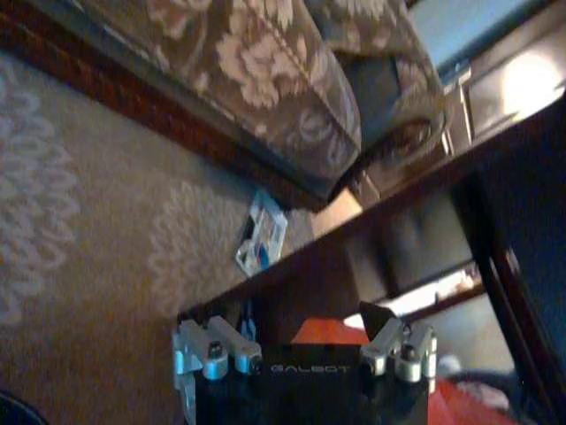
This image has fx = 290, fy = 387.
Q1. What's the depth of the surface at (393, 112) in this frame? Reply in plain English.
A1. Seen from the camera, the surface at (393, 112) lies at a depth of 101.7 cm.

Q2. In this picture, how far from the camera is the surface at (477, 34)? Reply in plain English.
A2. The surface at (477, 34) appears at a camera distance of 187.6 cm.

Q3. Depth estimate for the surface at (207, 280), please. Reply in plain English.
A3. The distance from the camera to the surface at (207, 280) comes out to 81.2 cm.

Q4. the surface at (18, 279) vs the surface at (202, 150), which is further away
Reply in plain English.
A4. In terms of distance to the camera, between the surface at (18, 279) and the surface at (202, 150) the larger belongs to the surface at (202, 150).

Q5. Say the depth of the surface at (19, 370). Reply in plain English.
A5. The photo places the surface at (19, 370) at a depth of 44.4 cm.

